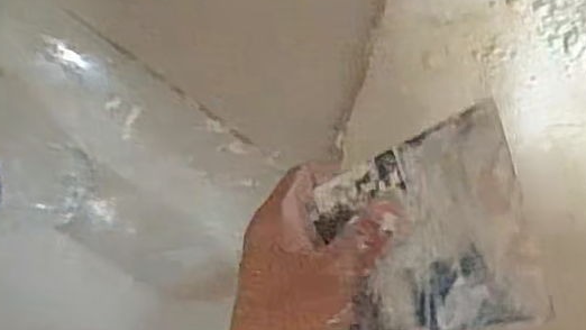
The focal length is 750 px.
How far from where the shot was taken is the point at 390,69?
1.551 feet

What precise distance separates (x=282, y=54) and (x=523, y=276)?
0.23 metres

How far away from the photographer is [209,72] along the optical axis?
1.663 feet

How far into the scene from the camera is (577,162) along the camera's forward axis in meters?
0.45

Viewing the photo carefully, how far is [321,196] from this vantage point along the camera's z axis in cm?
37.0

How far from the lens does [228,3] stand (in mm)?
504

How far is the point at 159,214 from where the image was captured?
52.4cm

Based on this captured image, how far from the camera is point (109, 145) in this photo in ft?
1.71

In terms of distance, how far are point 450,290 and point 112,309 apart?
0.932 feet

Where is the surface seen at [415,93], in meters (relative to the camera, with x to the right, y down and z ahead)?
(0.077, -0.043, 0.465)

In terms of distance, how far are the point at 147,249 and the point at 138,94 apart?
4.19 inches

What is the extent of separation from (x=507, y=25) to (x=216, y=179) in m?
0.21

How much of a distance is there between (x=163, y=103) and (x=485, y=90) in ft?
0.70

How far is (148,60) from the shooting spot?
1.682ft

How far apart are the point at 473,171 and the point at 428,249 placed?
45 mm

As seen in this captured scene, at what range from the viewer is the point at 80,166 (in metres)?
0.52

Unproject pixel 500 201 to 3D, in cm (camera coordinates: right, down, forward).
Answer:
(10.3, 1.8, 36.2)

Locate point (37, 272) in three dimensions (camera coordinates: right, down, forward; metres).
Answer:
(-0.182, 0.078, 0.548)
